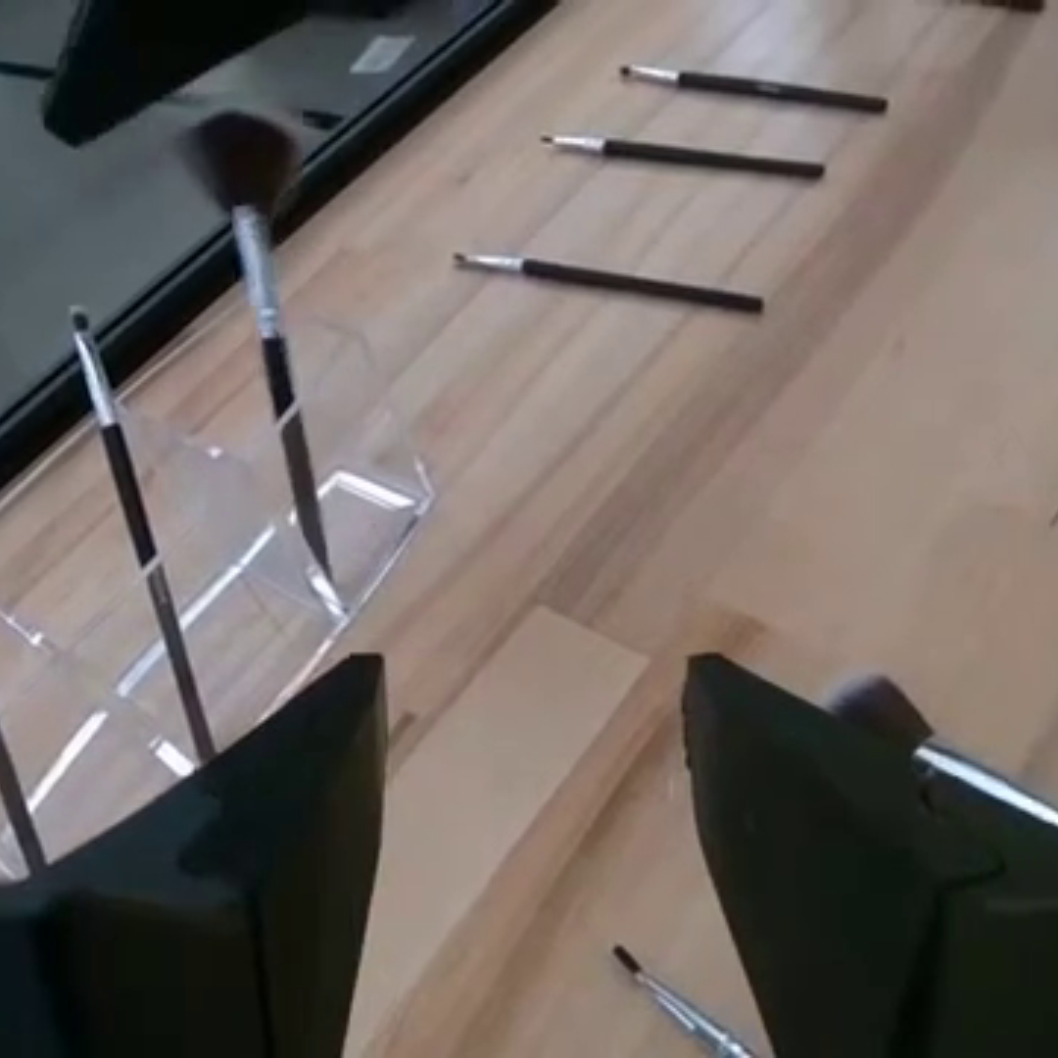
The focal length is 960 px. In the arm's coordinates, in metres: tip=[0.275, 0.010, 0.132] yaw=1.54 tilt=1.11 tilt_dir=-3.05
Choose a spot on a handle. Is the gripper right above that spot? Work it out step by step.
Handle: at (565, 274)
Where the gripper would land: (649, 1050)
Gap right in the picture ≈ 0.006 m, ignoring height (the point only appears left of the landing spot because of the viewpoint)
Gap up in the picture ≈ 0.288 m
Picture right, in the arm's axes = (cos(yaw), sin(yaw)) = (cos(1.54), sin(1.54)) = (0.031, 1.000)
Picture up, in the arm's axes = (-sin(yaw), cos(yaw)) = (-1.000, 0.031)
Move = gap right * picture right + gap up * picture up = 0.006 * (0.031, 1.000) + 0.288 * (-1.000, 0.031) = (-0.288, 0.015) m
Target = tip + move = (0.275, 0.010) + (-0.288, 0.015) = (-0.013, 0.025) m
Distance to move = sqrt((-0.288)^2 + 0.015^2) = 0.288 m
Lined up (within 0.02 m)? 0.288 >= 0.02, so no
